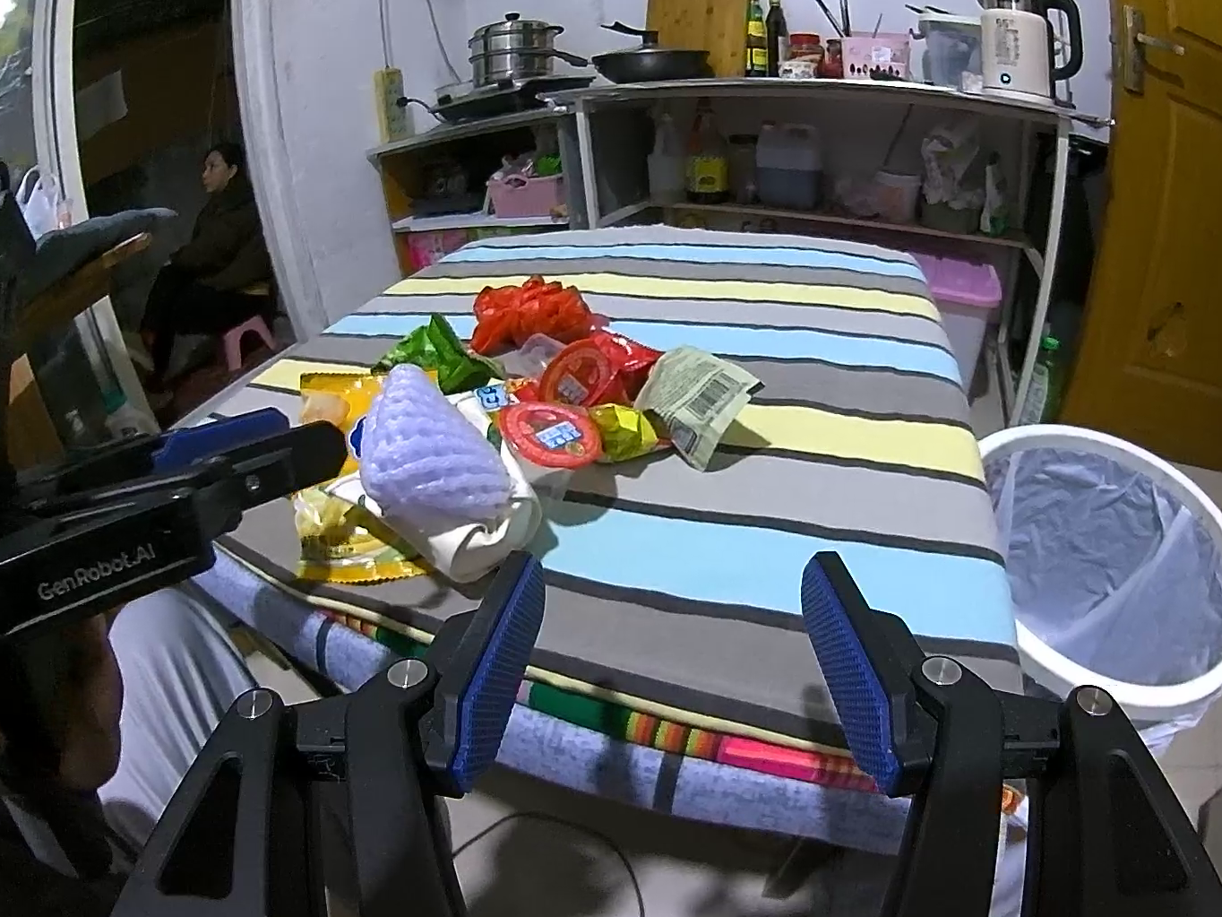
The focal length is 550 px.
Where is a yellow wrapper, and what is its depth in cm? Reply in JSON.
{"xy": [625, 428], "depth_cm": 26.4}
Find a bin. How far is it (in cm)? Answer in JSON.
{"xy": [1108, 514], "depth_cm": 32.8}
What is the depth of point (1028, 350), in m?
0.931
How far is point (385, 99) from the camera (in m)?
1.232
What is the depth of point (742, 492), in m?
0.257
